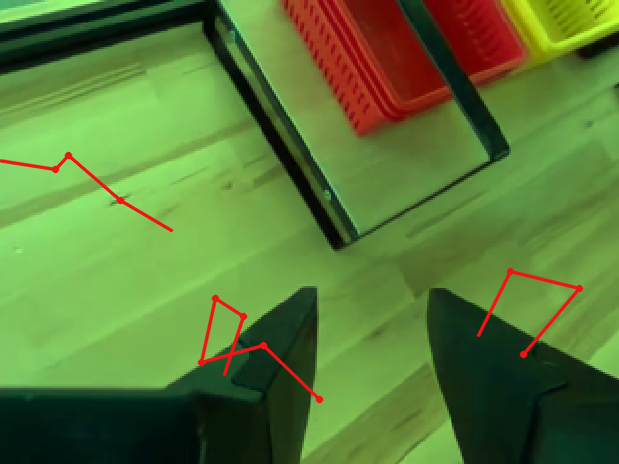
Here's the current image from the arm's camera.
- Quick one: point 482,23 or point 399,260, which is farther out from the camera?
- point 399,260
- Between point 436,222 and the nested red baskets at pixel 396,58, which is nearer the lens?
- the nested red baskets at pixel 396,58
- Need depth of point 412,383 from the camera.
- 306 mm
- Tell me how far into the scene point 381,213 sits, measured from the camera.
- 281 mm
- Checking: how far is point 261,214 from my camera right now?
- 310 mm
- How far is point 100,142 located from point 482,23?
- 267 mm
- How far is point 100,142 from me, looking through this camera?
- 294 mm
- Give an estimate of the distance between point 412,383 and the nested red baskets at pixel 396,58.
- 230 mm
